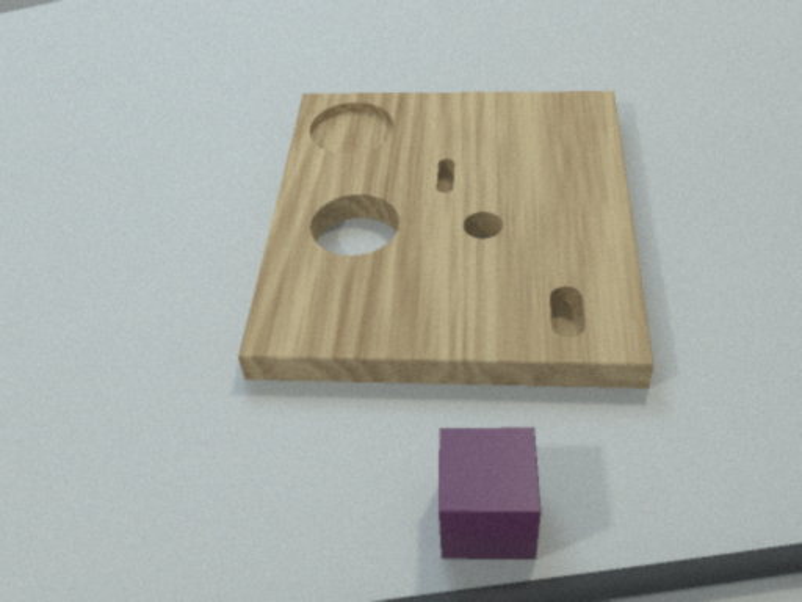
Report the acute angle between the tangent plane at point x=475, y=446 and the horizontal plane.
0 degrees.
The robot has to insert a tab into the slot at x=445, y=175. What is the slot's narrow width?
0.6 cm.
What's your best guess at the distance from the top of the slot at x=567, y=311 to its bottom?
0.9 cm.
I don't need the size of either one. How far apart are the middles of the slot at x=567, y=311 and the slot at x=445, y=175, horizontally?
7.4 cm.
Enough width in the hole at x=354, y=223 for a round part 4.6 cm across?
No.
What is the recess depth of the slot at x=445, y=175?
0.7 cm.
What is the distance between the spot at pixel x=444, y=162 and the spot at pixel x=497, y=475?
14.0 cm.
